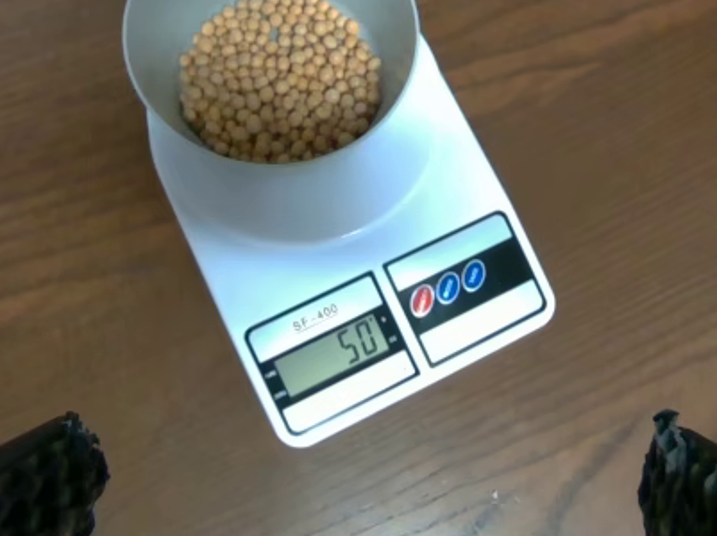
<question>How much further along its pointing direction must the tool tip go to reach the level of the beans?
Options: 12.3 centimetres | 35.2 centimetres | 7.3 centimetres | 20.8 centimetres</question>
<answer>20.8 centimetres</answer>
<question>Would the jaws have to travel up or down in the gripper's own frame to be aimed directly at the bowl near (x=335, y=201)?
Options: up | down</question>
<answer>down</answer>
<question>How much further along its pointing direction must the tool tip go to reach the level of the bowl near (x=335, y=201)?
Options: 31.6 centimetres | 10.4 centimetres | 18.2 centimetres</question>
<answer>18.2 centimetres</answer>
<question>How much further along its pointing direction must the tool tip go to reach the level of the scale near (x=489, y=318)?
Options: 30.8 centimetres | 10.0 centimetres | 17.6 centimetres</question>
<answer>17.6 centimetres</answer>
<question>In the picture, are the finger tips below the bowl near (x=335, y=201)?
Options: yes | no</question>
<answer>yes</answer>
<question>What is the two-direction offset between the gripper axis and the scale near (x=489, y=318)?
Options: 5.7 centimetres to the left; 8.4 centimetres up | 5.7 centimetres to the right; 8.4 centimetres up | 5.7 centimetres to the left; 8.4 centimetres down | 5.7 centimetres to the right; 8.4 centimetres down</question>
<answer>5.7 centimetres to the right; 8.4 centimetres down</answer>
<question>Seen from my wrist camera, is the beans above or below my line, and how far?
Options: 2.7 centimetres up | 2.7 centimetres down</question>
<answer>2.7 centimetres up</answer>
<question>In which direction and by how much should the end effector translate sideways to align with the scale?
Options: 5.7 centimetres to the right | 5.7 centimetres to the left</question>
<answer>5.7 centimetres to the right</answer>
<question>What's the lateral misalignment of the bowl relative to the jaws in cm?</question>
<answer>1.9 centimetres to the left</answer>
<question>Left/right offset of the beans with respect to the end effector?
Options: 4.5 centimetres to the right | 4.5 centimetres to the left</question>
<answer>4.5 centimetres to the left</answer>
